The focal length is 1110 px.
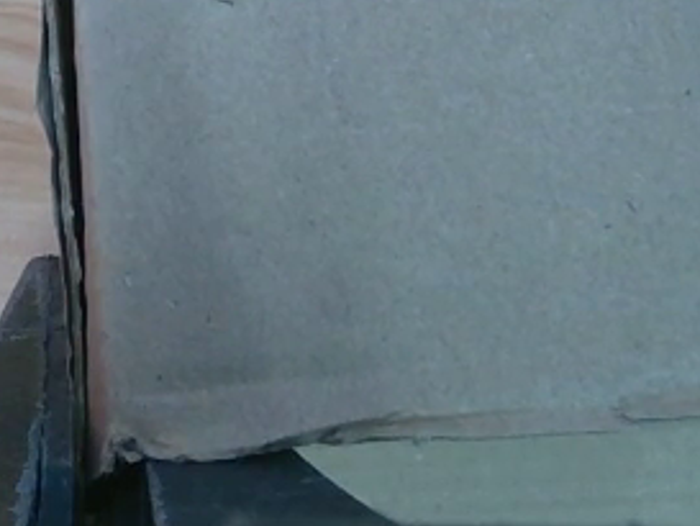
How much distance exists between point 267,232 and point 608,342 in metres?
0.028

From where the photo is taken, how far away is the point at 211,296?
3.58 inches

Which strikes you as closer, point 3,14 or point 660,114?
point 660,114

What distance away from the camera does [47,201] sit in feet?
0.604

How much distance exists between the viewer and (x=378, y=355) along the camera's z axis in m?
0.092

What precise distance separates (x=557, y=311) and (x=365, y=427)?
1.8cm

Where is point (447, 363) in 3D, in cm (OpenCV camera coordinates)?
(0.7, 0.8, 9.3)

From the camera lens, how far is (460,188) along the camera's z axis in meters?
0.095

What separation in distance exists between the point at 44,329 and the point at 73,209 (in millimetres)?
22

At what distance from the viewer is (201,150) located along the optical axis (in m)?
0.093

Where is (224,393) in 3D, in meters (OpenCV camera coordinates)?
(-0.010, 0.010, 0.090)

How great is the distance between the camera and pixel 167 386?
3.51 inches

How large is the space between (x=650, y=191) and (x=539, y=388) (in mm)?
19

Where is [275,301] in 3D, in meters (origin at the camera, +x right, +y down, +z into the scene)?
(-0.006, 0.003, 0.091)

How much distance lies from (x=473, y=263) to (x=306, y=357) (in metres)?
0.016

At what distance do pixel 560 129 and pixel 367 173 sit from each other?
1.7 cm

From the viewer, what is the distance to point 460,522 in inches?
7.60

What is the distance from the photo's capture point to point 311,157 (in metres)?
0.094

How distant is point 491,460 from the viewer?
193mm
